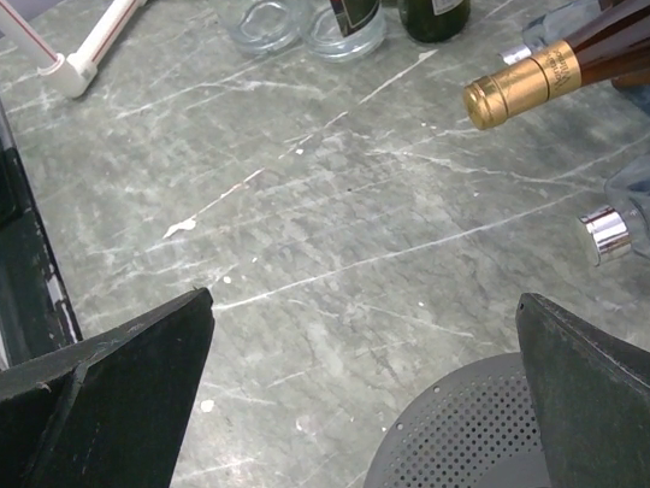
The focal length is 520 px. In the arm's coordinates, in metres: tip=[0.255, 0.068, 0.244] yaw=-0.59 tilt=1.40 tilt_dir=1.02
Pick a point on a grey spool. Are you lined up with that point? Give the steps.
Grey spool: at (459, 459)
Going straight down, the gripper lands at: (436, 422)
Offset right in the picture ~ 0.011 m
Offset up in the picture ~ -0.020 m
Picture right, in the arm's axes = (cos(yaw), sin(yaw)) = (cos(-0.59), sin(-0.59)) = (0.831, -0.556)
Picture up, in the arm's axes = (-sin(yaw), cos(yaw)) = (0.556, 0.831)
Move = offset right * picture right + offset up * picture up = 0.011 * (0.831, -0.556) + (-0.020) * (0.556, 0.831) = (-0.002, -0.023) m
Goal = tip + move = (0.255, 0.068) + (-0.002, -0.023) = (0.253, 0.045) m
Distance to move = sqrt((-0.002)**2 + (-0.023)**2) = 0.023 m
Lined up (within 0.02 m)? 0.023 >= 0.02, so no
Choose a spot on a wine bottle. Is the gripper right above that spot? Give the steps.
Wine bottle: at (448, 10)
Going straight down, the gripper lands at: (436, 422)
Offset right in the picture ~ 0.028 m
Offset up in the picture ~ 0.387 m
Picture right, in the arm's axes = (cos(yaw), sin(yaw)) = (cos(-0.59), sin(-0.59)) = (0.831, -0.556)
Picture up, in the arm's axes = (-sin(yaw), cos(yaw)) = (0.556, 0.831)
Move = offset right * picture right + offset up * picture up = 0.028 * (0.831, -0.556) + 0.387 * (0.556, 0.831) = (0.238, 0.306) m
Goal = tip + move = (0.255, 0.068) + (0.238, 0.306) = (0.493, 0.374) m
Distance to move = sqrt(0.238**2 + 0.306**2) = 0.388 m
Lined up (within 0.02 m)? 0.388 >= 0.02, so no
